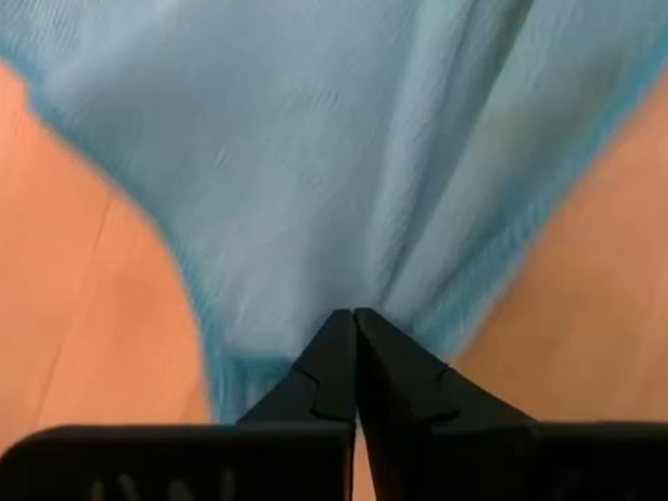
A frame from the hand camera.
viewer distance to the spot at pixel (171,262) = 0.122 m
range to the spot at pixel (420,32) = 0.101 m
the spot at pixel (253,91) observed depth = 0.113 m
camera depth of the spot at pixel (71,66) = 0.125 m
